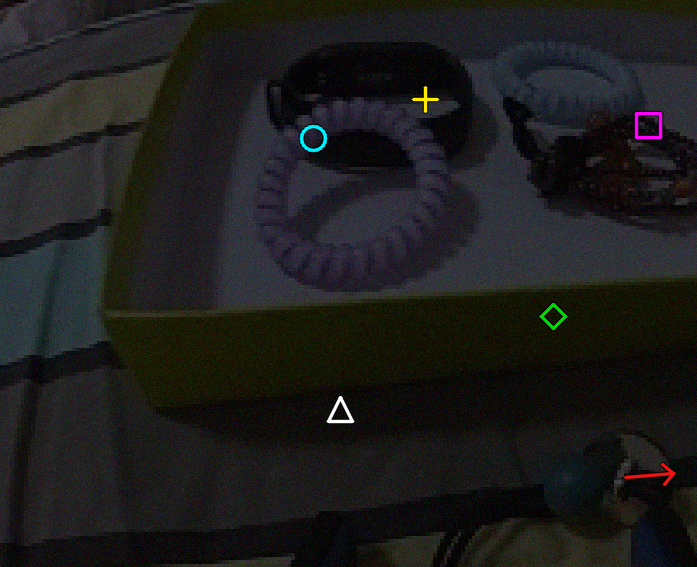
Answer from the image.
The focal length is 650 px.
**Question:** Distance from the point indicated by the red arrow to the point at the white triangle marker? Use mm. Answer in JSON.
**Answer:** {"value_mm": 75}

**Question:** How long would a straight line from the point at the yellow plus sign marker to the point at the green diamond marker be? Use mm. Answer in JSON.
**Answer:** {"value_mm": 117}

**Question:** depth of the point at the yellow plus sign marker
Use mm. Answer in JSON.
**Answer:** {"value_mm": 218}

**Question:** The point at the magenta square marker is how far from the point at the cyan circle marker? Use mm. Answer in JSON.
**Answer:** {"value_mm": 98}

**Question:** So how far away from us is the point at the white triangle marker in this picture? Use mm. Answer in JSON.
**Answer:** {"value_mm": 143}

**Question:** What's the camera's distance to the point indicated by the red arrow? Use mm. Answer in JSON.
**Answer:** {"value_mm": 124}

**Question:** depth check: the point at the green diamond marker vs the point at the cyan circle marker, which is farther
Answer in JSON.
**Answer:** {"value": "point at the cyan circle marker"}

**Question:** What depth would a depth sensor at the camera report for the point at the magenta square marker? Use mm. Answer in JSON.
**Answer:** {"value_mm": 175}

